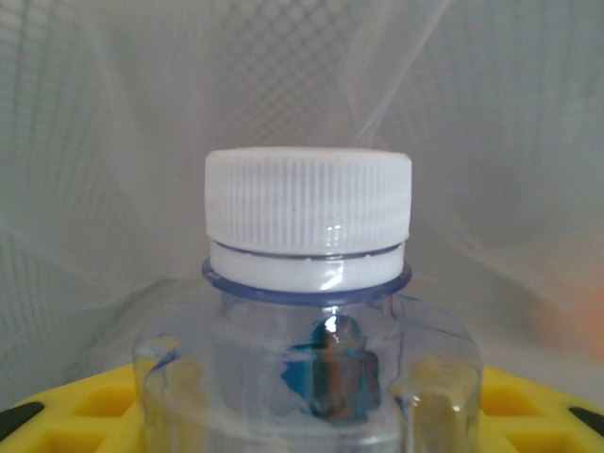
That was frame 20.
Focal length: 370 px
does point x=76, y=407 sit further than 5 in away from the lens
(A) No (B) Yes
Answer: (A)
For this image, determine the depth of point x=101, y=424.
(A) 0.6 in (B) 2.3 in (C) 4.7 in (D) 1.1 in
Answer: (B)
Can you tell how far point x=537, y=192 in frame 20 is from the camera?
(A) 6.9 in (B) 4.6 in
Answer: (A)
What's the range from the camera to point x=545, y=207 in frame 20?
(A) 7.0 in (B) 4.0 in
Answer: (A)
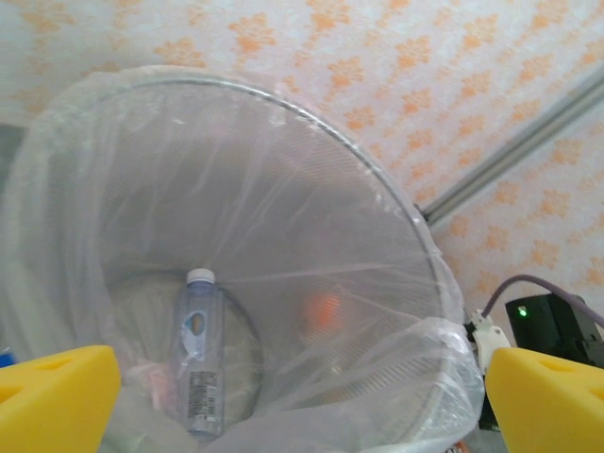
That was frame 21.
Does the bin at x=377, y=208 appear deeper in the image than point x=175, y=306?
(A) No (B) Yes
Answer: (A)
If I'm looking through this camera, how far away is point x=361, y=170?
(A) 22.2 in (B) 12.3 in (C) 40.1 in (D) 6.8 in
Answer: (B)
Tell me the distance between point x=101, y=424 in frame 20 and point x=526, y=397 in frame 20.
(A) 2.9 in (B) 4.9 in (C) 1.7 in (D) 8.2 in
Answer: (A)
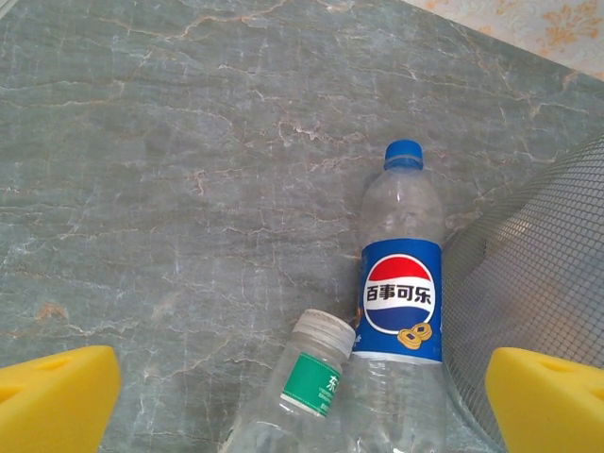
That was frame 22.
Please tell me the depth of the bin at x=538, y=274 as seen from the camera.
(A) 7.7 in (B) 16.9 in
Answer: (A)
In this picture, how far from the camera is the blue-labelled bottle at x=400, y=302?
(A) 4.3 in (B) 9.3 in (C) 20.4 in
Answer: (B)
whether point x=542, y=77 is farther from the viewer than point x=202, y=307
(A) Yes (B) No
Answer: (A)
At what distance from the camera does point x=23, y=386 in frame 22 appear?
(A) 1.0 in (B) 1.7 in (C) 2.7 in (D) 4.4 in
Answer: (C)
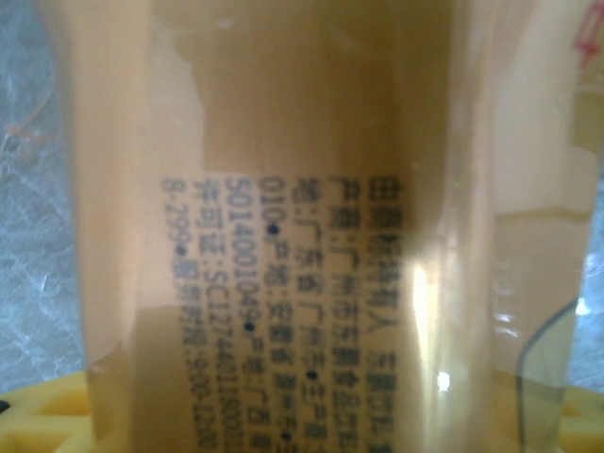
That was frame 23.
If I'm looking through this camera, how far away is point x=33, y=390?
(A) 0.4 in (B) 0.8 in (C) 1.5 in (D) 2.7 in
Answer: (D)
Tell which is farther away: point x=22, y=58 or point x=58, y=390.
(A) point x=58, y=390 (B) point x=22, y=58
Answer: (B)
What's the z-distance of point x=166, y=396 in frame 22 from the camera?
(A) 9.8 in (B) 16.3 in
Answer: (A)
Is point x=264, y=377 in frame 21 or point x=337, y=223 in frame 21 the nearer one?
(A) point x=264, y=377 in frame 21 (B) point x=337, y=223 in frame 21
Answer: (B)
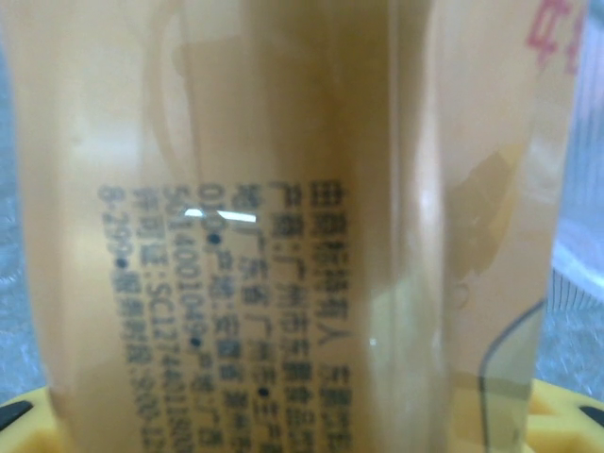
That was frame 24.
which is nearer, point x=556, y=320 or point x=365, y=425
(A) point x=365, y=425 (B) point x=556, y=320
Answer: (A)
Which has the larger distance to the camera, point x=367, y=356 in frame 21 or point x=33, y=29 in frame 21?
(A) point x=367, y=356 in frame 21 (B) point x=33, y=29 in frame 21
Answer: (B)
